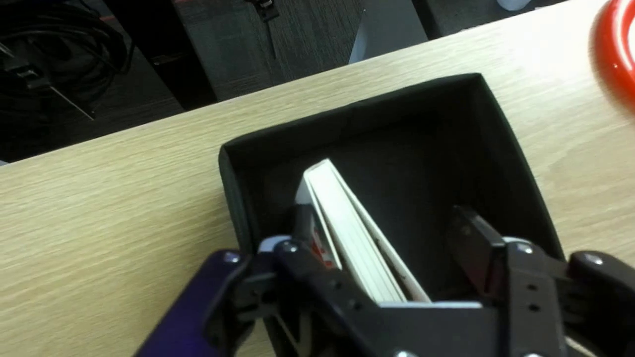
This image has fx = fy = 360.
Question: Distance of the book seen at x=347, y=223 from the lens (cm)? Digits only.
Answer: 15.4

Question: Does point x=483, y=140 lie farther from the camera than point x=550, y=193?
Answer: no

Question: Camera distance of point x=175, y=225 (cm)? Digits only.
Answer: 25.3

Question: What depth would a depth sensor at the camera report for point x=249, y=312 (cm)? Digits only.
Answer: 11.6

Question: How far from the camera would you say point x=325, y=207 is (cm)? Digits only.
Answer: 15.6

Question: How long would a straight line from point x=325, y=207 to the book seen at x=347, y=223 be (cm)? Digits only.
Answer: 1.2

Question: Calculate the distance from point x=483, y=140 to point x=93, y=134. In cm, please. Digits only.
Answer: 113.7

